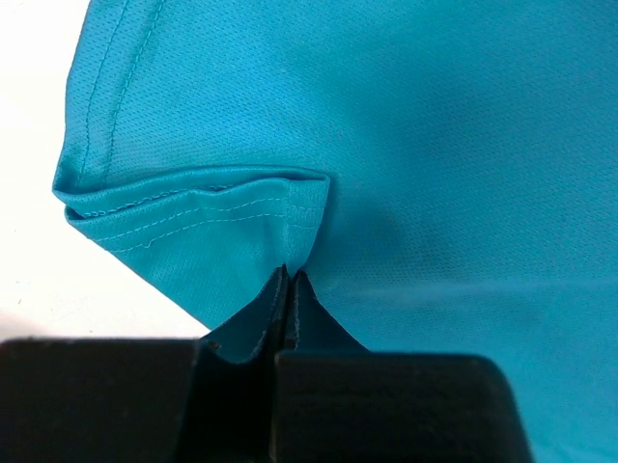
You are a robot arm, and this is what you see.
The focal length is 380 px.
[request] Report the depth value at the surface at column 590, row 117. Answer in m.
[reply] Approx. 0.114 meters.
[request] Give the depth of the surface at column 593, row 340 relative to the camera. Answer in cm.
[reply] Approx. 15.8 centimeters.
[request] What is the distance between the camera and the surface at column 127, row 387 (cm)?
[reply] Approx. 3.1 centimeters.
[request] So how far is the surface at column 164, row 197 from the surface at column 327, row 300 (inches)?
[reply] Approx. 3.1 inches.
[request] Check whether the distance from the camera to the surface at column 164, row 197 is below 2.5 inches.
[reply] No.
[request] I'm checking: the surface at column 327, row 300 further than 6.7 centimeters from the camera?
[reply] Yes.
